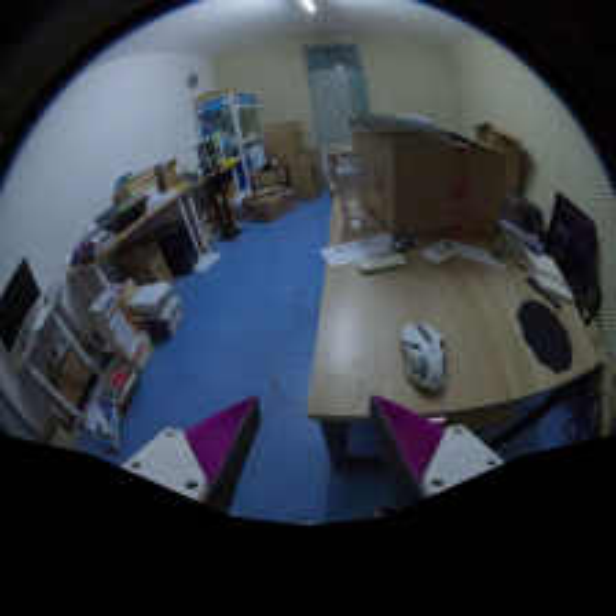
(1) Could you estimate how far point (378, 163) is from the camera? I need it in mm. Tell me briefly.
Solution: Depth: 600 mm.
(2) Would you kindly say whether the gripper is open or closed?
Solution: The gripper is open.
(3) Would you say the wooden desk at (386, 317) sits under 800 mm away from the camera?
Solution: Yes
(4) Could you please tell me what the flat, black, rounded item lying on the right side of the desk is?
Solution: A mouse pad
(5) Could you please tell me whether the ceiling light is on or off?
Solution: On
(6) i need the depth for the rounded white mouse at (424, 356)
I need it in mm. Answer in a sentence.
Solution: Its depth is about 315 mm.
